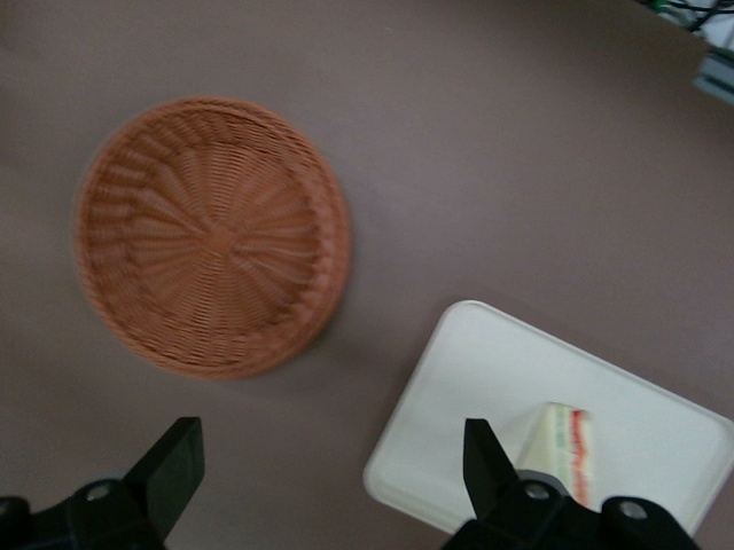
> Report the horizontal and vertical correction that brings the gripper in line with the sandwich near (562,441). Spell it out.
right: twenty-four centimetres / down: nineteen centimetres
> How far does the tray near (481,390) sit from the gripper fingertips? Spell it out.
thirty-eight centimetres
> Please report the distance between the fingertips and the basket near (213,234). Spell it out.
thirty-nine centimetres
